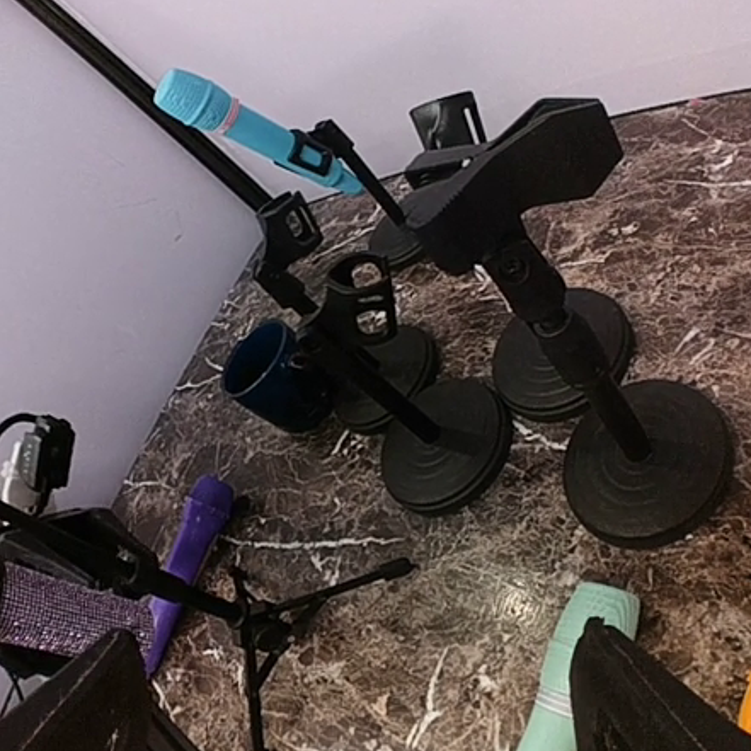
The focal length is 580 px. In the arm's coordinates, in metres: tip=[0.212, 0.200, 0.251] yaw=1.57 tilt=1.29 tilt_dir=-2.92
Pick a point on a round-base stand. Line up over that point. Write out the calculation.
Round-base stand: at (641, 504)
Going straight down, the gripper lands at: (654, 733)
Error right in the picture: about 0.025 m, after correcting for the viewing angle (in raw pixels, the point is left of the landing spot)
Error up in the picture: about 0.125 m
Picture right, in the arm's axes = (cos(yaw), sin(yaw)) = (cos(1.57), sin(1.57)) = (0.001, 1.000)
Picture up, in the arm's axes = (-sin(yaw), cos(yaw)) = (-1.000, 0.001)
Move = error right * picture right + error up * picture up = 0.025 * (0.001, 1.000) + 0.125 * (-1.000, 0.001) = (-0.125, 0.025) m
Target = tip + move = (0.212, 0.200) + (-0.125, 0.025) = (0.087, 0.225) m
Distance to move = sqrt((-0.125)^2 + 0.025^2) = 0.127 m
Lined up already (within 0.02 m)? 0.127 >= 0.02, so no
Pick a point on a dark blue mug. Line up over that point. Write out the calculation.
Dark blue mug: at (269, 377)
Going straight down, the gripper lands at: (654, 733)
Error right in the picture: about -0.231 m
Error up in the picture: about 0.329 m
Picture right, in the arm's axes = (cos(yaw), sin(yaw)) = (cos(1.57), sin(1.57)) = (0.001, 1.000)
Picture up, in the arm's axes = (-sin(yaw), cos(yaw)) = (-1.000, 0.001)
Move = error right * picture right + error up * picture up = -0.231 * (0.001, 1.000) + 0.329 * (-1.000, 0.001) = (-0.329, -0.231) m
Target = tip + move = (0.212, 0.200) + (-0.329, -0.231) = (-0.117, -0.031) m
Distance to move = sqrt((-0.329)^2 + (-0.231)^2) = 0.402 m
Lined up already (within 0.02 m)? 0.402 >= 0.02, so no
